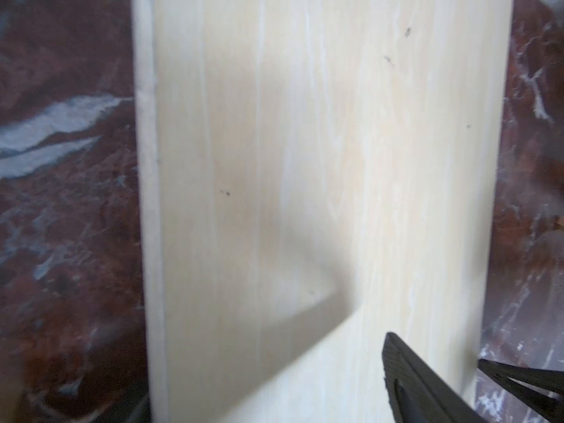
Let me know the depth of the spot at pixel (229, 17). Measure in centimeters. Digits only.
7.2

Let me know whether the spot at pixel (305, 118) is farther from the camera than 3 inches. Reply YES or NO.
YES

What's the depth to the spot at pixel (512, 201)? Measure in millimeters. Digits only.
254

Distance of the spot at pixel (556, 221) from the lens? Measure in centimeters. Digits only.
31.4

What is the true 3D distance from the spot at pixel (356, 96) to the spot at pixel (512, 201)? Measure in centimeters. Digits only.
27.5

